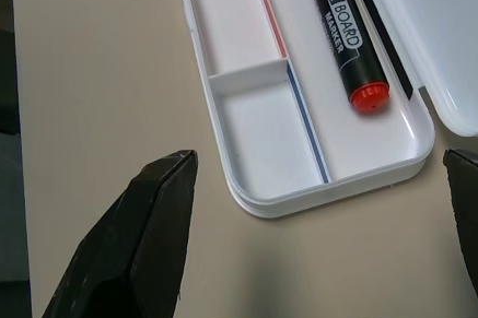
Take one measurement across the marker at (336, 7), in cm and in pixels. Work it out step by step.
Real size ≈ 1.7 cm
Edge pixels: (320, 13), (354, 1)
Size in the image = √((354 − 320)² + (13 − 1)²) = 36 px
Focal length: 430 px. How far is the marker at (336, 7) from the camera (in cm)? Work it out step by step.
Distance from the camera = focal length × real size ÷ size in the image = 430 × 1.7 ÷ 36 = 20.3 cm
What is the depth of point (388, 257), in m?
0.169
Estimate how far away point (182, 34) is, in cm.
21.2
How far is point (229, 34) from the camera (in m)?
0.207
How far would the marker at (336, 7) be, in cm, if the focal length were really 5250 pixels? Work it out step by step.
Distance from the camera = focal length × real size ÷ size in the image = 5250 × 1.7 ÷ 36 = 247.9 cm
